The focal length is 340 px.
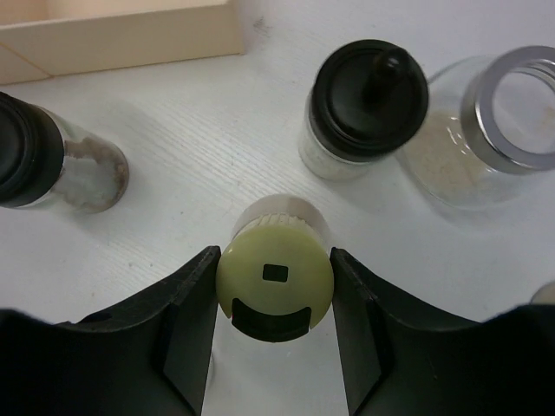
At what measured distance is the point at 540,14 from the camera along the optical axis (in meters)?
0.292

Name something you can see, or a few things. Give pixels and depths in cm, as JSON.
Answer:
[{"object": "black-capped bottle", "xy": [368, 99], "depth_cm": 17.1}, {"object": "yellow-green-capped bottle", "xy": [275, 279], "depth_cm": 12.8}, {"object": "silver-lidded jar", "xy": [512, 113], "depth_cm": 18.6}]

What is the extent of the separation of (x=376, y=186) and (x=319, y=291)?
17.5 cm

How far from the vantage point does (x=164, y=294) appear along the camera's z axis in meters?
0.091

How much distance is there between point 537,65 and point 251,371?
27.9 cm

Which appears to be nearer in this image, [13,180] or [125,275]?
[13,180]

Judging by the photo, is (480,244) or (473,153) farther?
(480,244)

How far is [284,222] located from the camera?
132 millimetres

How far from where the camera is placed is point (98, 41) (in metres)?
0.244

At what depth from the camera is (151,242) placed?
0.280 m

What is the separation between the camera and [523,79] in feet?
0.606

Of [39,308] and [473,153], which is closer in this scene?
[473,153]

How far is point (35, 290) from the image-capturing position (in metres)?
0.278

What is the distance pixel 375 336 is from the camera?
0.251ft

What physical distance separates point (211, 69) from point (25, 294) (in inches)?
9.52

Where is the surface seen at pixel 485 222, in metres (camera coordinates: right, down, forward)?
(0.175, 0.013, 0.281)

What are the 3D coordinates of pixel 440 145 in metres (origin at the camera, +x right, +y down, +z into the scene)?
(0.139, -0.051, 0.284)

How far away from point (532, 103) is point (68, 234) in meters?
0.337
